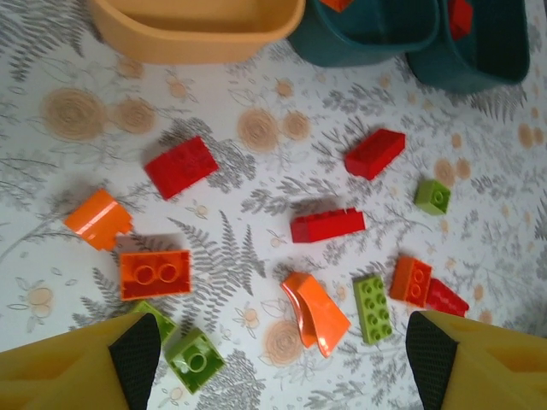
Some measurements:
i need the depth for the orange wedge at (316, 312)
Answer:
282 mm
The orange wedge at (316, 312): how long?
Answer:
71 mm
